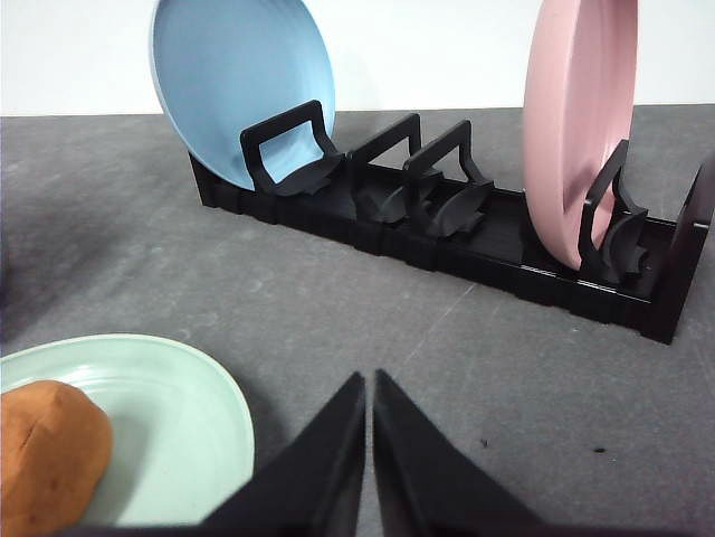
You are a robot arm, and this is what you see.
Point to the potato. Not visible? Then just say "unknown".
column 46, row 454
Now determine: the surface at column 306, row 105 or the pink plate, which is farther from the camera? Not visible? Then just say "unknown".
the surface at column 306, row 105
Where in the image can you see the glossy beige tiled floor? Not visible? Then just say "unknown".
unknown
